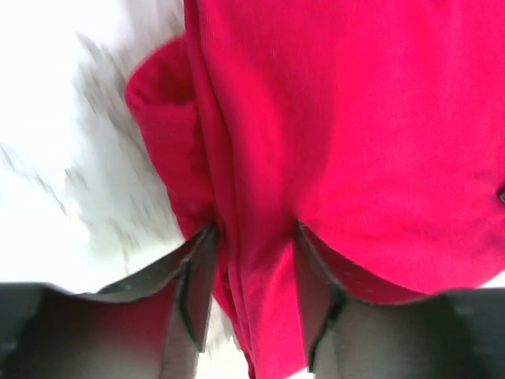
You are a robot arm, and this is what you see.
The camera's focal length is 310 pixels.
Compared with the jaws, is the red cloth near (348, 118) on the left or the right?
right

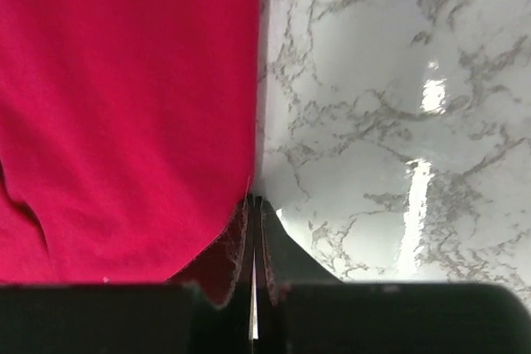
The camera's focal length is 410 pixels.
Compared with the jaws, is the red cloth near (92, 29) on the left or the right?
left

